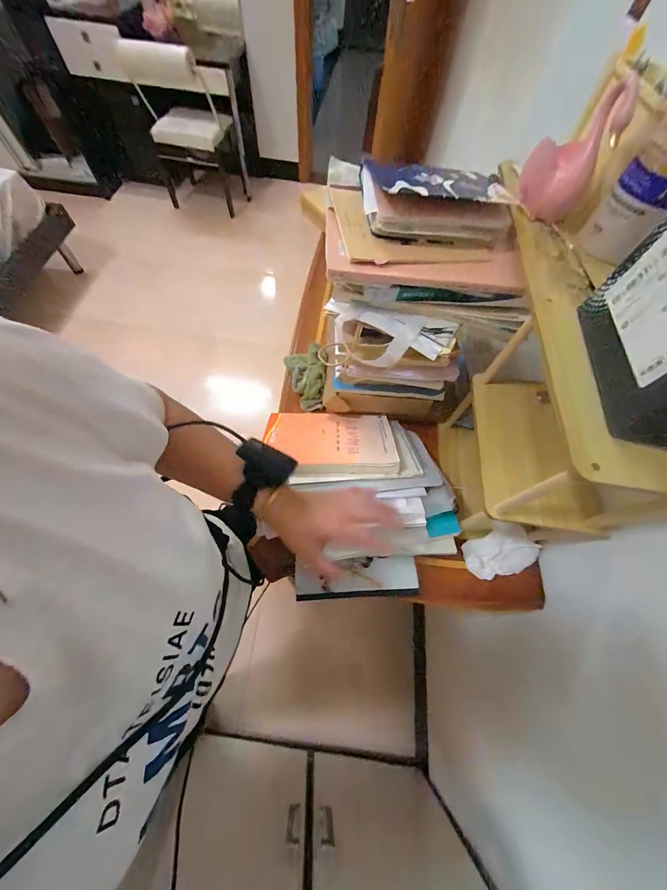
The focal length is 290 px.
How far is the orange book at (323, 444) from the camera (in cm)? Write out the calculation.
Opposite edges: (262, 439), (395, 440)
Real span: about 24.7 cm
Span in pixels = sqrt((395 - 262)^2 + (440 - 439)^2) = 133 px
Distance = focal length * real span / span in pixels = 290 * 24.7 / 133 = 53.9 cm
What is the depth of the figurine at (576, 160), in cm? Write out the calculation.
Opposite edges: (631, 71), (536, 221)
Real span: about 23.6 cm
Span in pixels = sqrt((631 - 536)^2 + (221 - 71)^2) = 178 px
Distance = focal length * real span / span in pixels = 290 * 23.6 / 178 = 38.4 cm
